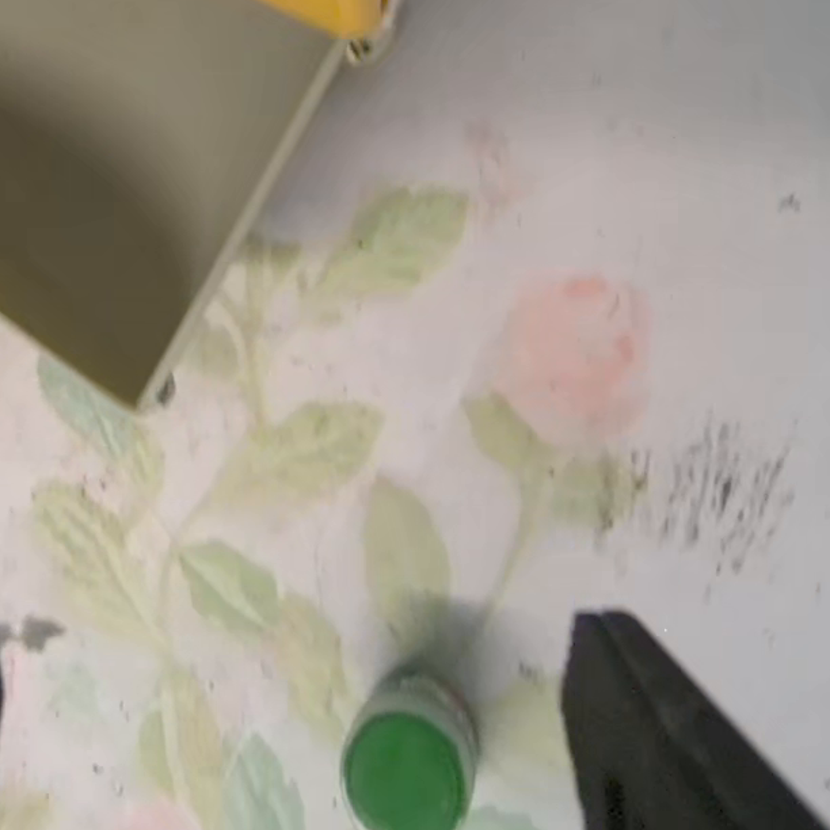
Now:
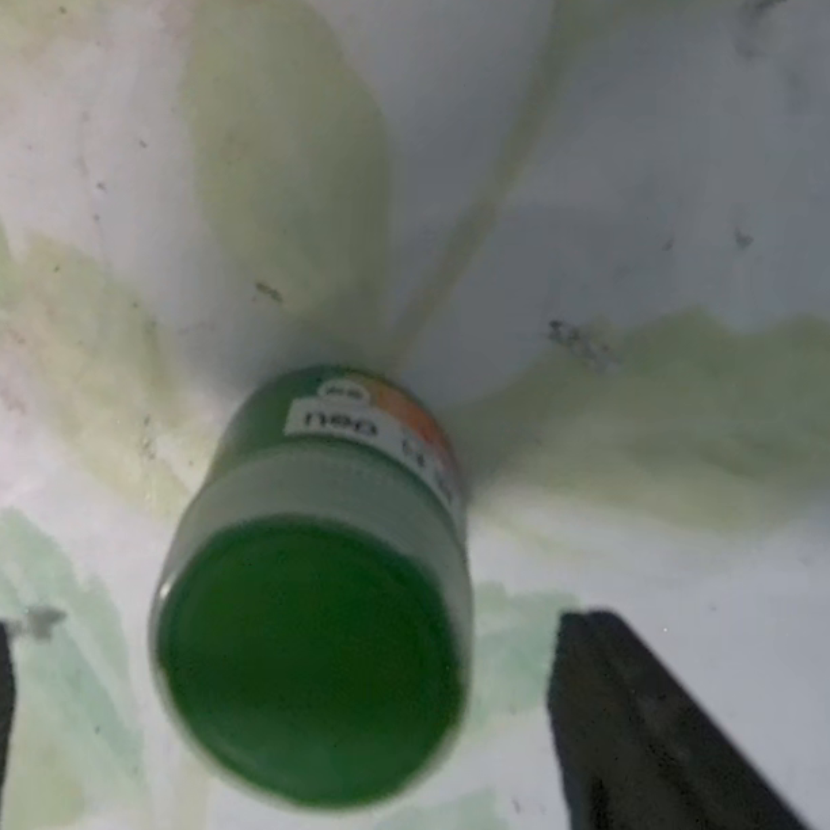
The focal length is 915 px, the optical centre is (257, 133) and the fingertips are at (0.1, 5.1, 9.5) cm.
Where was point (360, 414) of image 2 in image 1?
[434, 694]
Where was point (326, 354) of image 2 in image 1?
[417, 664]
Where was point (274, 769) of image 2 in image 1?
[389, 829]
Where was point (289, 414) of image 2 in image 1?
[400, 687]
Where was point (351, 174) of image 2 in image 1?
[433, 578]
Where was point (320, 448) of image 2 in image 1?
[414, 694]
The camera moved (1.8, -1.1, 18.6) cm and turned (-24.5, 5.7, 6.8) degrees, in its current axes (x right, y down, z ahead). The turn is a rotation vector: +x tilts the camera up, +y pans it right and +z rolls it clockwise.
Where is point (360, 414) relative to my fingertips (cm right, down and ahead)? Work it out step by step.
In image 1: (434, 694)
Lens distortion: small, but non-square pixels can throw off triangulation
Depth by eye ≈ 10.8 cm
Right of the camera ≈ 1.2 cm
Down from the camera ≈ 3.1 cm
Offset = (right, down, depth) - fingertips = (1.2, 3.1, 10.8) - (0.1, 5.1, 9.5) = (1.1, -2.0, 1.3) cm
Between the fingers? no
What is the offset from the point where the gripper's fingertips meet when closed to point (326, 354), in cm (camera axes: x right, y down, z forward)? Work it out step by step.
In image 1: (417, 664)
Lens distortion: small, but non-square pixels can throw off triangulation
Depth by eye ≈ 12.1 cm
Right of the camera ≈ 0.9 cm
Down from the camera ≈ 2.7 cm
Offset = (right, down, depth) - fingertips = (0.9, 2.7, 12.1) - (0.1, 5.1, 9.5) = (0.8, -2.4, 2.6) cm
Between the fingers? no
